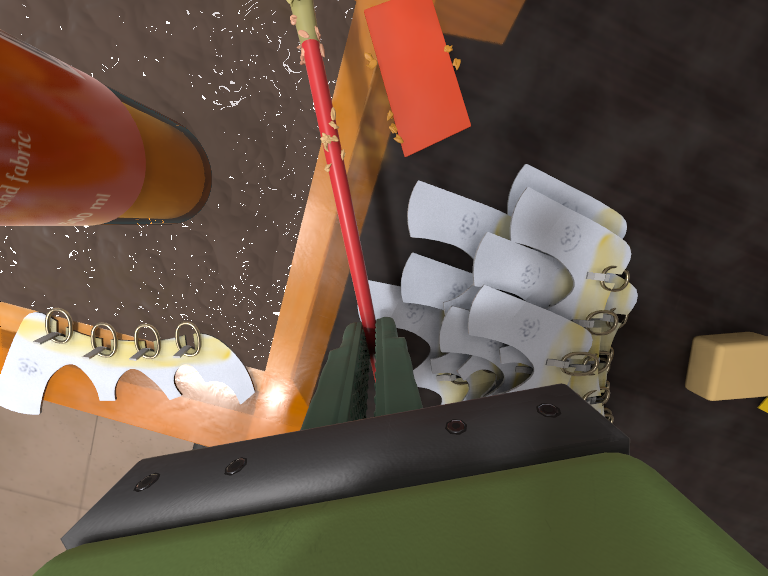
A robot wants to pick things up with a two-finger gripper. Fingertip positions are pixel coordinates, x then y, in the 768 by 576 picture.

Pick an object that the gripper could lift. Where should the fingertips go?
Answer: [[100, 362], [105, 334]]

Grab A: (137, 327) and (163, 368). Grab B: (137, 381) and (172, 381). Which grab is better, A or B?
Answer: A

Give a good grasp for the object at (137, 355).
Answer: [[129, 347], [165, 346]]

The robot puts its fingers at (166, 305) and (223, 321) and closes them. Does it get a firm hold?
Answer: No

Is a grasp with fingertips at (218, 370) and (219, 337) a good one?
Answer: No

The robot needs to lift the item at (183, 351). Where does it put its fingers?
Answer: [[167, 356], [203, 331]]

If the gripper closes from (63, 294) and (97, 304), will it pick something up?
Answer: No

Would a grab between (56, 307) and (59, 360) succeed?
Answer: Yes

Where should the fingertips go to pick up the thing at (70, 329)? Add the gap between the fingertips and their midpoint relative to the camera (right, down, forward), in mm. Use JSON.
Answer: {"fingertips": [[27, 326], [87, 341]], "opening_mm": 44, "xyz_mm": [-255, 36, 220]}

